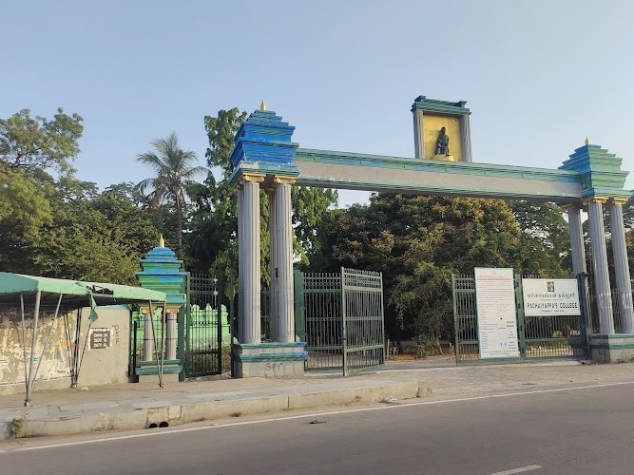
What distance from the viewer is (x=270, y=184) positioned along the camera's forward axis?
46.3ft

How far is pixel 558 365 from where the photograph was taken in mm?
15817

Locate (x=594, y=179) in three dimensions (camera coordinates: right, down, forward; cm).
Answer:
(853, -180, 1676)

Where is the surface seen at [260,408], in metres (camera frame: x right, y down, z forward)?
(-0.89, 2.72, 8.74)

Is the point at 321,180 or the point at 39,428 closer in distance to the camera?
the point at 39,428

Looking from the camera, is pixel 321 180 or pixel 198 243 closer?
pixel 321 180

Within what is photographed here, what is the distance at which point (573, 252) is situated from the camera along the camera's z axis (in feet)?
56.9

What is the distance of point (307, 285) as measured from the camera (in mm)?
14253

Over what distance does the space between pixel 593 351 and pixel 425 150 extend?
7980 millimetres

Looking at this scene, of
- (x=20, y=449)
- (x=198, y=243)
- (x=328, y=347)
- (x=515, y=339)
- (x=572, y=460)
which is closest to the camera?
(x=572, y=460)

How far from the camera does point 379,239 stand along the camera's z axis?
27783 millimetres

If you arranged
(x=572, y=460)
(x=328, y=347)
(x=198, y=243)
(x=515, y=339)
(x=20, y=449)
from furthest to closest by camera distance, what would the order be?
(x=198, y=243) → (x=515, y=339) → (x=328, y=347) → (x=20, y=449) → (x=572, y=460)

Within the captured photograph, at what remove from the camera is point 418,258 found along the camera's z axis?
2600 centimetres

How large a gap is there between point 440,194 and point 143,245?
871 inches

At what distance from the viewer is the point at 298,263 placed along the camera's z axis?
2896 cm

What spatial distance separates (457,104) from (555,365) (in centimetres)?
823

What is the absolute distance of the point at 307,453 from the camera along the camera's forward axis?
576 centimetres

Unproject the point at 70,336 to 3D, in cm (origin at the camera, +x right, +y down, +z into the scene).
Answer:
(-542, 219, 1212)

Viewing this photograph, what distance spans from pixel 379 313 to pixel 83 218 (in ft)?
71.4

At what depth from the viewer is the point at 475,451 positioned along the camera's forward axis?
570 centimetres

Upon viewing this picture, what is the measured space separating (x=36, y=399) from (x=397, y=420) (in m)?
6.59

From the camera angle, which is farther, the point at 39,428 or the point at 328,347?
the point at 328,347

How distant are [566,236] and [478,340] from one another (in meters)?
20.5
